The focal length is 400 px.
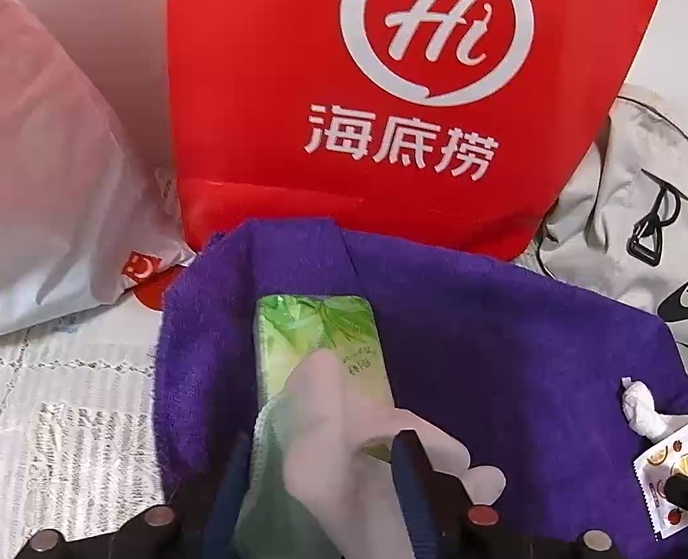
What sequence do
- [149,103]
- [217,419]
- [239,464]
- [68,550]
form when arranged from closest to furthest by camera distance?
1. [68,550]
2. [239,464]
3. [217,419]
4. [149,103]

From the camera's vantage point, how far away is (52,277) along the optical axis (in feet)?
0.493

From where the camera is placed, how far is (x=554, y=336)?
24.2cm

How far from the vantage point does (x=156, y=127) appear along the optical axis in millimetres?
191

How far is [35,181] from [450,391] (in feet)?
0.729

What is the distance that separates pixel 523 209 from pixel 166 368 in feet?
0.699

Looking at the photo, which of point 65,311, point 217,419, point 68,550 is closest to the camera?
point 68,550

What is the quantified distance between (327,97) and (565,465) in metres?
0.228

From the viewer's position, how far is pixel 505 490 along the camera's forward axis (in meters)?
0.167

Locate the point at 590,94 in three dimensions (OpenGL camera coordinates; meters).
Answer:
(0.130, 0.103, -0.164)

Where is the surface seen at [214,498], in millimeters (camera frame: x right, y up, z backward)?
(-29, -48, -76)

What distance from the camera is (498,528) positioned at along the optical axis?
2.62 inches

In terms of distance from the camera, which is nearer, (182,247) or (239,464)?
(239,464)

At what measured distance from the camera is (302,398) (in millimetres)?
121

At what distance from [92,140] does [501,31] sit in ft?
0.622

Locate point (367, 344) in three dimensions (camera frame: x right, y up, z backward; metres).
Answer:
(0.011, -0.029, -0.173)

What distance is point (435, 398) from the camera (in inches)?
7.66

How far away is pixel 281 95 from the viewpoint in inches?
6.49

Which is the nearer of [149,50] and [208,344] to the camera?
[208,344]

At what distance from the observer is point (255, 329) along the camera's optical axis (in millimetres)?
169

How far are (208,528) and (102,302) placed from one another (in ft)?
0.516

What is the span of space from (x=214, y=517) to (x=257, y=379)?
8.7 cm

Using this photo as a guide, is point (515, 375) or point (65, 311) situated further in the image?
point (515, 375)
